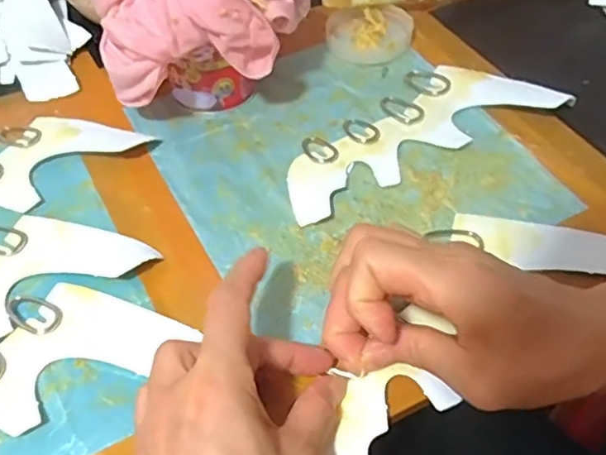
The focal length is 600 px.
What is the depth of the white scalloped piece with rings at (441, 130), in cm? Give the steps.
Opposite edges: (294, 219), (562, 92)
Real span ≈ 20.3 cm
Span in pixels = sqrt((562 - 294)^2 + (219 - 92)^2) = 297 px
Depth = focal length * real span / span in pixels = 600 * 20.3 / 297 = 41.0 cm
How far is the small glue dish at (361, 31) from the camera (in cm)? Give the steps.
Opposite edges: (325, 38), (414, 31)
Real span ≈ 7.0 cm
Span in pixels = sqrt((414 - 325)^2 + (38 - 31)^2) = 89 px
Depth = focal length * real span / span in pixels = 600 * 7.0 / 89 = 47.2 cm
